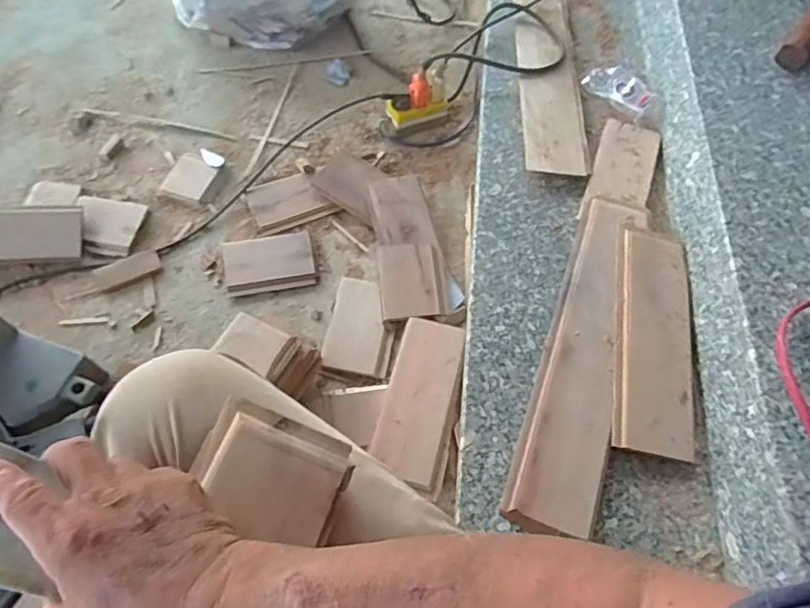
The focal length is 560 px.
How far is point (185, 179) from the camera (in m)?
0.934
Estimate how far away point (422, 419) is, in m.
0.747
